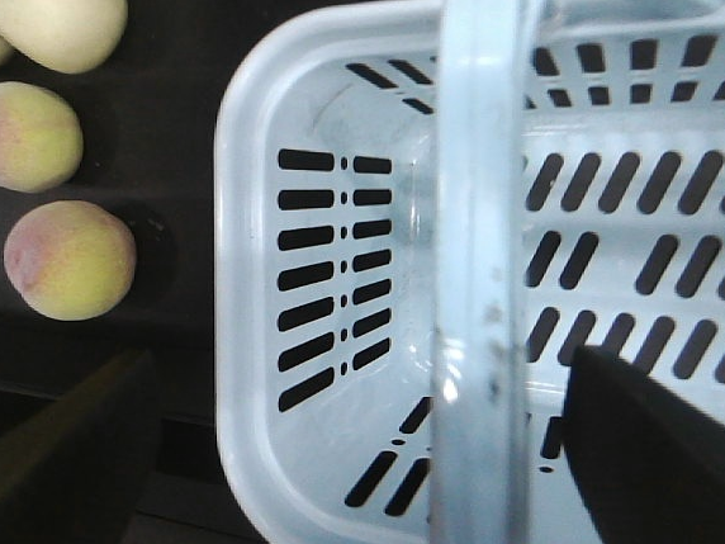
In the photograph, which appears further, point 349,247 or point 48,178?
point 48,178

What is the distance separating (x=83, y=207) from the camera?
409mm

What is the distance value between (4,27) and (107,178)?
0.377 ft

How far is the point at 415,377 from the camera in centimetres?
34.1

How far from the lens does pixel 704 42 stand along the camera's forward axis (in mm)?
214

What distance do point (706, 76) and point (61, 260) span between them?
1.189ft

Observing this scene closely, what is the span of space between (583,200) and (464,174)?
0.241 metres

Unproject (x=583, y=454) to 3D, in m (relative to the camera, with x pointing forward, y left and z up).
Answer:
(0.108, -0.037, -0.030)

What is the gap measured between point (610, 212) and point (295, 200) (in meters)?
0.163

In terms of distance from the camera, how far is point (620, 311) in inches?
12.47

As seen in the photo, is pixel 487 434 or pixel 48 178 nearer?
pixel 487 434

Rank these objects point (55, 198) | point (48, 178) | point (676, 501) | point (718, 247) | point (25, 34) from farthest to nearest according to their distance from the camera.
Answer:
point (55, 198)
point (48, 178)
point (25, 34)
point (718, 247)
point (676, 501)

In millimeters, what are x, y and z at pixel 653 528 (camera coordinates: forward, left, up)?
(87, -39, -34)

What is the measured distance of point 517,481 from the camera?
0.101m

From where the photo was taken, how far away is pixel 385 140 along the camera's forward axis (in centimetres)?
32.5

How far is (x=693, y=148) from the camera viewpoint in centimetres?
29.7

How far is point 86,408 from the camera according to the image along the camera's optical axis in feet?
0.308

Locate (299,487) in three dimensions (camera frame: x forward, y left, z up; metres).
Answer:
(0.243, 0.024, -0.081)

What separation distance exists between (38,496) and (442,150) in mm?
74

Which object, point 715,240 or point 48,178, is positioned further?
point 48,178

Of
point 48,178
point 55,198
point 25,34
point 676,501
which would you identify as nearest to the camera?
point 676,501

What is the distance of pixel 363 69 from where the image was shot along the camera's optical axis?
0.817 feet

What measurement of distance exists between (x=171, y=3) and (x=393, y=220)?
0.225 meters
